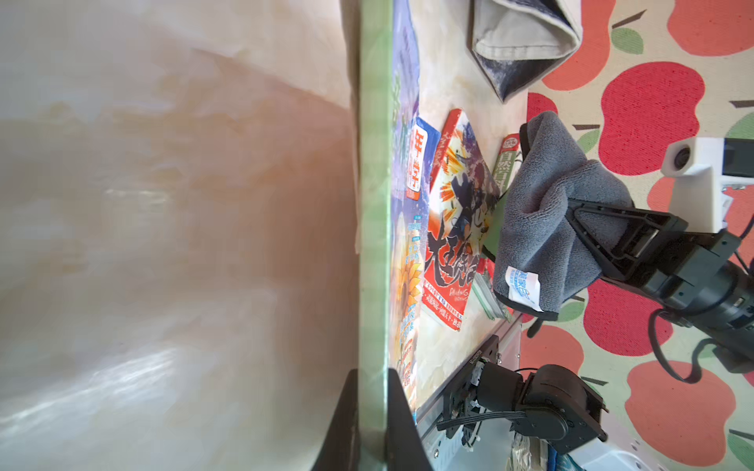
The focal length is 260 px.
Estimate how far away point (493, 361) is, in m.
0.470
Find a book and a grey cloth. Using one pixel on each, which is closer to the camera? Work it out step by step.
Book: at (464, 192), depth ~ 31.2 cm
Grey cloth: at (540, 247), depth ~ 25.2 cm
Comparison: 25.2 < 31.2
Answer: grey cloth
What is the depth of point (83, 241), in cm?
10.1
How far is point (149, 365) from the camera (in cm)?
11.9
